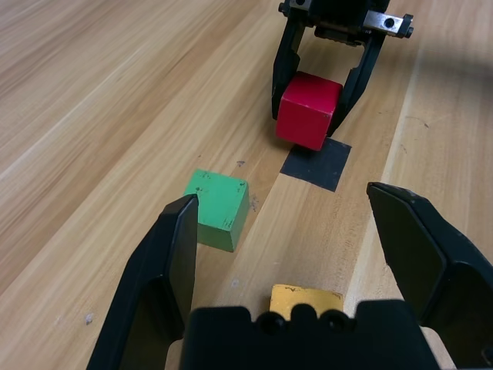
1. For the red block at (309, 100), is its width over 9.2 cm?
No.
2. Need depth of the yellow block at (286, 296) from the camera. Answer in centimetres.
About 17.1 cm.
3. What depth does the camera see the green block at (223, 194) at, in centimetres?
About 20.9 cm.
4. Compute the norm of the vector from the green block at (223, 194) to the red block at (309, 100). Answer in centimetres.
About 9.6 cm.
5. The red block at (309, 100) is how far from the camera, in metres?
About 0.229 m.
